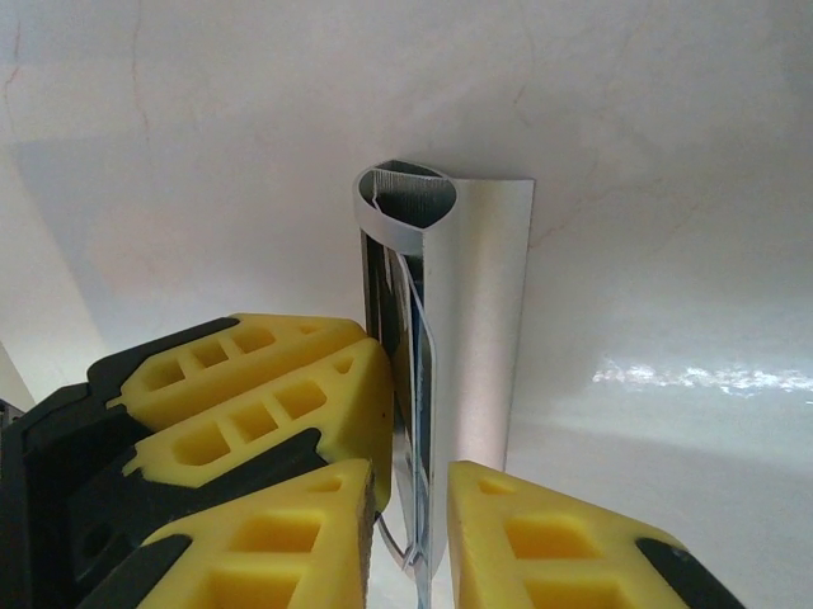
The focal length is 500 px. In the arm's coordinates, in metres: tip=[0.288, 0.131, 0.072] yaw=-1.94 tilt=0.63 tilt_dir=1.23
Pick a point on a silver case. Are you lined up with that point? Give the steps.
Silver case: pixel (482, 316)
Spot straight below the gripper: (540, 345)
Offset right in the image ≈ -0.012 m
Offset up in the image ≈ 0.011 m
Image right, in the arm's axes = (cos(yaw), sin(yaw)) = (cos(-1.94), sin(-1.94)) = (-0.361, -0.933)
Image up, in the arm's axes = (-sin(yaw), cos(yaw)) = (0.933, -0.361)
Move = offset right * image right + offset up * image up = -0.012 * (-0.361, -0.933) + 0.011 * (0.933, -0.361) = (0.015, 0.007) m
Goal = tip + move = (0.288, 0.131) + (0.015, 0.007) = (0.303, 0.138) m
Distance to move = sqrt(0.015^2 + 0.007^2) = 0.017 m
Lined up (within 0.02 m)? 0.017 < 0.02, so yes
